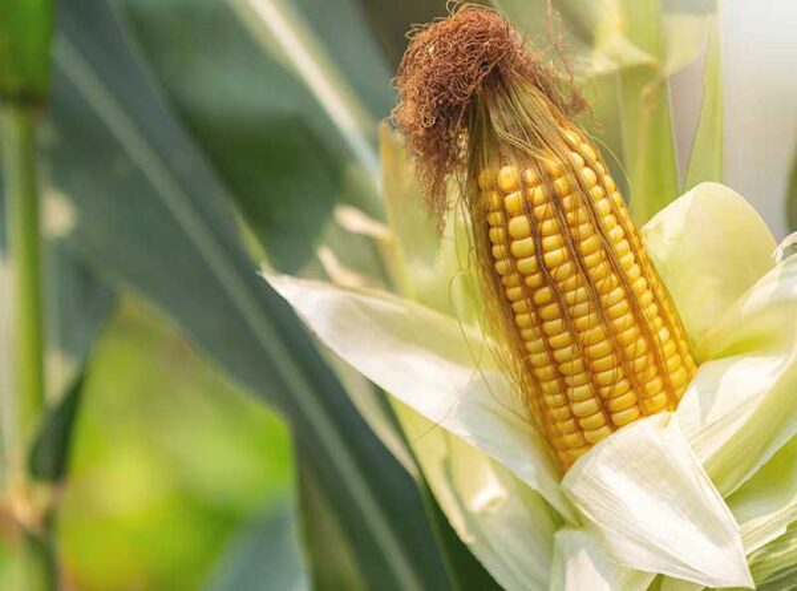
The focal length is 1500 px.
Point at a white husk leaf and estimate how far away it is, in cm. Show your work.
Location: (428, 369)
Endpoints: (263, 271), (571, 510)
Size in the image = sqrt((571 - 263)^2 + (510 - 271)^2) = 390 px
Real size ≈ 12.5 cm
Distance from the camera = focal length * real size / size in the image = 1500 * 12.5 / 390 = 48.1 cm
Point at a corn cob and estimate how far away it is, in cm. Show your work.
Location: (582, 299)
Endpoints: (545, 161), (619, 426)
Size in the image = sqrt((619 - 545)^2 + (426 - 161)^2) = 275 px
Real size ≈ 8.3 cm
Distance from the camera = focal length * real size / size in the image = 1500 * 8.3 / 275 = 45.3 cm
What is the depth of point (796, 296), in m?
0.442
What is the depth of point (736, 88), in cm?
51.6
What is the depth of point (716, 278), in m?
0.464
